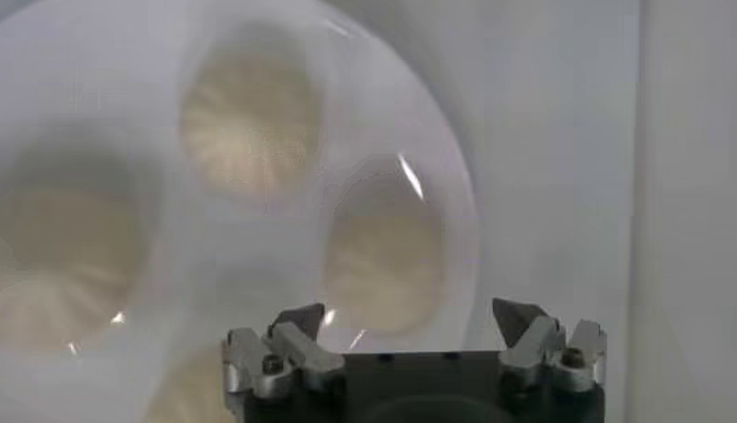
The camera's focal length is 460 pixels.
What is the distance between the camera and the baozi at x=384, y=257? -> 13 in.
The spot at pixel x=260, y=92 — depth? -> 12 in.
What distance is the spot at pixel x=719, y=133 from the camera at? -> 13 in.
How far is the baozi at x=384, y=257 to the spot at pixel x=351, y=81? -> 5 in.
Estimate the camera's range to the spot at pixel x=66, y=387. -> 10 in.
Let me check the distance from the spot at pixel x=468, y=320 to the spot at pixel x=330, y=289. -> 4 in.
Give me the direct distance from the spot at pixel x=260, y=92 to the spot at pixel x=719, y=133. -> 13 in.
